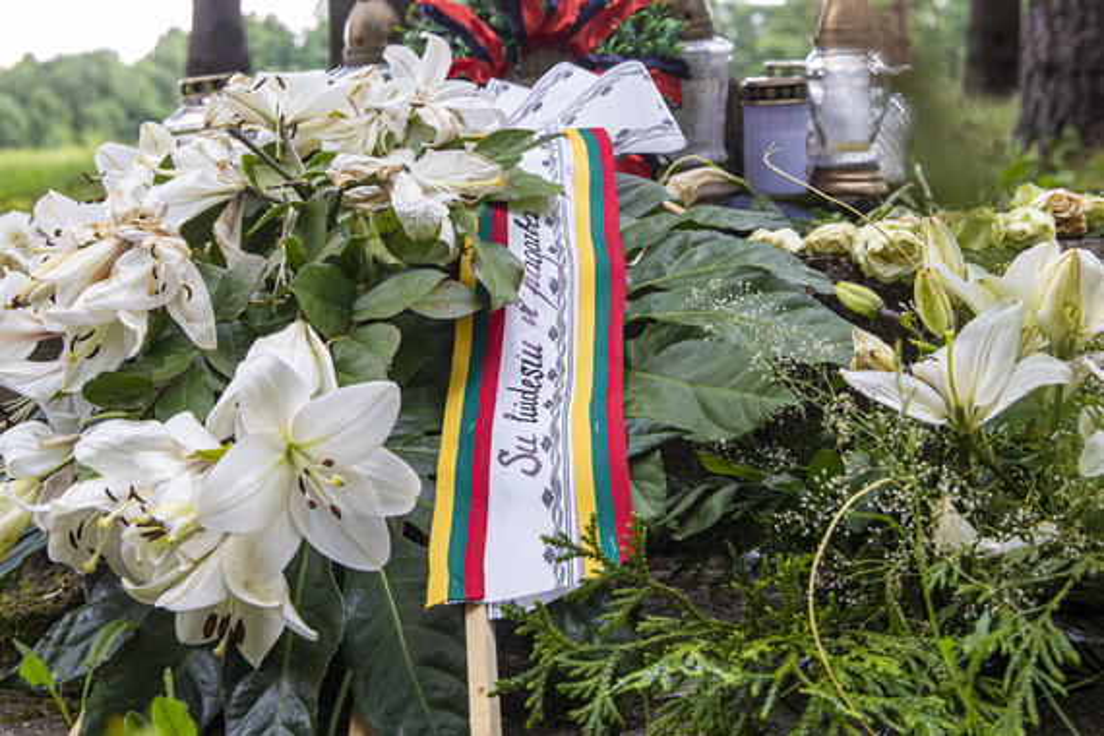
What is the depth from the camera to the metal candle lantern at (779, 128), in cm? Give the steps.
Edge pixels: (775, 61), (776, 197)
Real size parallel to the image plane ≈ 23.8 cm
Size in the image = √((776 − 775)² + (197 − 61)²) = 136 px
Focal length ≈ 1040 px
Depth = focal length × real size / size in the image = 1040 × 23.8 / 136 = 182.0 cm
